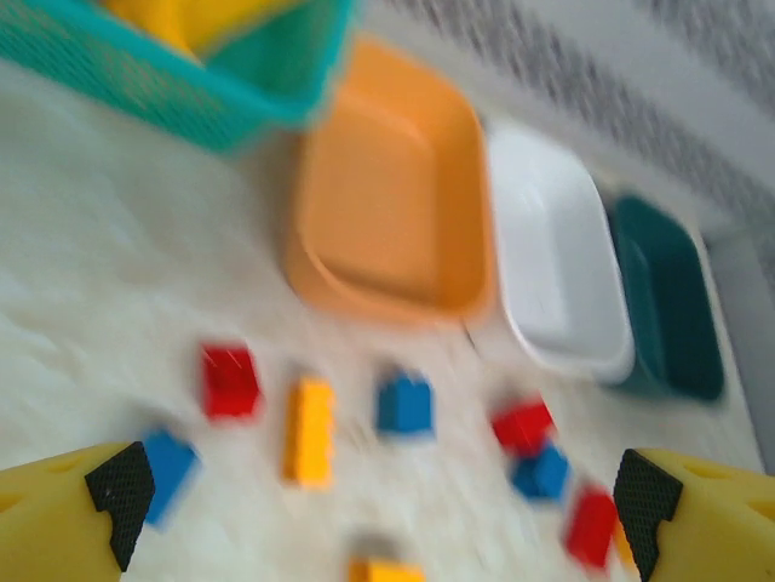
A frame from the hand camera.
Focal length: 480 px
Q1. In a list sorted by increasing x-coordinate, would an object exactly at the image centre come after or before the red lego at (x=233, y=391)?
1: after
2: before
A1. 1

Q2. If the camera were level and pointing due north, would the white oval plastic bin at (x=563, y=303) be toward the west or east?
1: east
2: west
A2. 1

